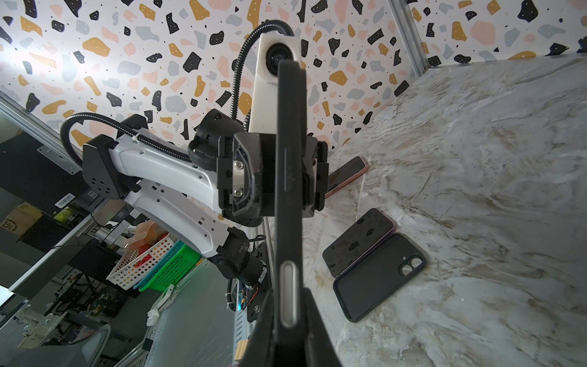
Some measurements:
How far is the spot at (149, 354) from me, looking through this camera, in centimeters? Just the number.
62.6
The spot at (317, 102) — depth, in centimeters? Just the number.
71.4
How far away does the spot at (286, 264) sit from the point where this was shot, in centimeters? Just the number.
6.8
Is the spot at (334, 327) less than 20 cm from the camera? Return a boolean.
false
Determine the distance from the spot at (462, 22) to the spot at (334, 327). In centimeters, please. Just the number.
73.5
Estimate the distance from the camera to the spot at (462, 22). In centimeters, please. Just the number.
52.9
